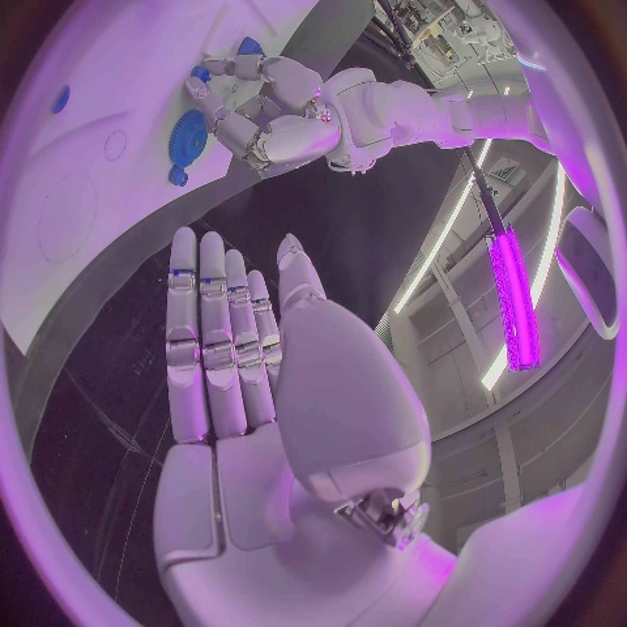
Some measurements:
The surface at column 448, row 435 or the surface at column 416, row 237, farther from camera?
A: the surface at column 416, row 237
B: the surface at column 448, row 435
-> B: the surface at column 448, row 435
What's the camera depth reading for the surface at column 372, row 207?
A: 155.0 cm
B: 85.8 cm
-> B: 85.8 cm
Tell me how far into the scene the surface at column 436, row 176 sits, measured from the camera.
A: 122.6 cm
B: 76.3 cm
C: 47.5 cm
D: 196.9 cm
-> B: 76.3 cm
